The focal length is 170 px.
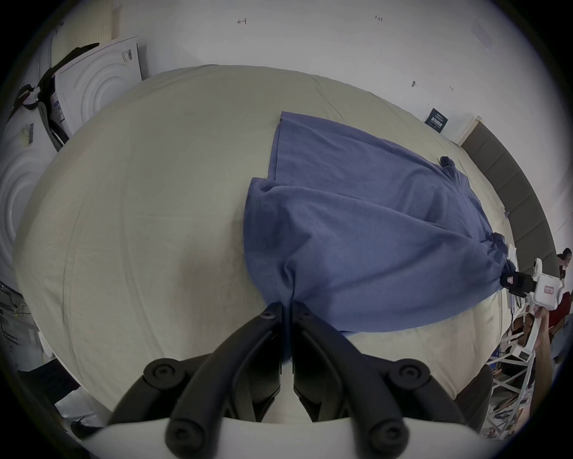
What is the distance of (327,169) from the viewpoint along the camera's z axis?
0.688 feet

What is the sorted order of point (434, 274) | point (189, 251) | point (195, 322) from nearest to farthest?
1. point (195, 322)
2. point (189, 251)
3. point (434, 274)

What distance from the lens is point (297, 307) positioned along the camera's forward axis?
9.7 cm

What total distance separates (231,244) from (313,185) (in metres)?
0.114

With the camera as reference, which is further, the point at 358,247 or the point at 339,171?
the point at 339,171

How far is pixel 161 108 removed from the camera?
0.251 metres

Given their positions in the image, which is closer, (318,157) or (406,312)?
(406,312)

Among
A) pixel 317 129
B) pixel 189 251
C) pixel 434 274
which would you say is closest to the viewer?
pixel 189 251

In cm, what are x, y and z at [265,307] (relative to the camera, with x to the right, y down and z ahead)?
(-1.8, 6.4, 13.1)

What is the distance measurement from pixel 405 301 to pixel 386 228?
8.6 cm

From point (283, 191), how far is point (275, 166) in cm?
6.1

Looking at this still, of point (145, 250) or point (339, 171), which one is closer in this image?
point (145, 250)

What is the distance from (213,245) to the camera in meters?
0.146

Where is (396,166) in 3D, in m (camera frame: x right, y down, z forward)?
(0.195, -0.114, 0.248)

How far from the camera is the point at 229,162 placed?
7.65 inches

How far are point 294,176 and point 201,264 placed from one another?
0.139 m

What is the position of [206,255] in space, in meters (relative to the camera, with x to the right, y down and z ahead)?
(-0.072, 0.023, 0.141)

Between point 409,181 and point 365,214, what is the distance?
0.159 meters

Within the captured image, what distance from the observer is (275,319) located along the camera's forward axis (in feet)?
0.276

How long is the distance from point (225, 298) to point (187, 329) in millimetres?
44

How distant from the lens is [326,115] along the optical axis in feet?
1.004

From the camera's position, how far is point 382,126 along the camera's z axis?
0.358 metres

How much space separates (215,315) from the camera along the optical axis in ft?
0.395
